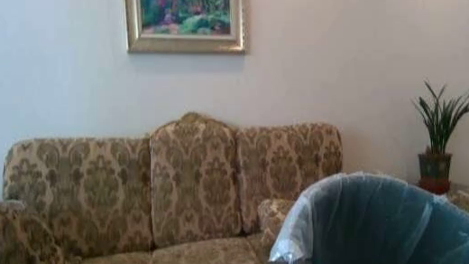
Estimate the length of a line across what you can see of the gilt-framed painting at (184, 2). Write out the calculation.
Actual size ≈ 78.3 cm
Edge pixels: (125, 2), (243, 2)
Apparent size = 243 - 125 = 118 px
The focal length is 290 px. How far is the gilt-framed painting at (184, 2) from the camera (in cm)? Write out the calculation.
Distance = focal length * actual size / apparent size = 290 * 78.3 / 118 = 192.4 cm
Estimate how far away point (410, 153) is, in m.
2.663
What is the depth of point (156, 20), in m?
1.984
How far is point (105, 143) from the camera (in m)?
1.723
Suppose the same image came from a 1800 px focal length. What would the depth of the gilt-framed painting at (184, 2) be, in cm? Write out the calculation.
Distance = focal length * actual size / apparent size = 1800 * 78.3 / 118 = 1194.4 cm
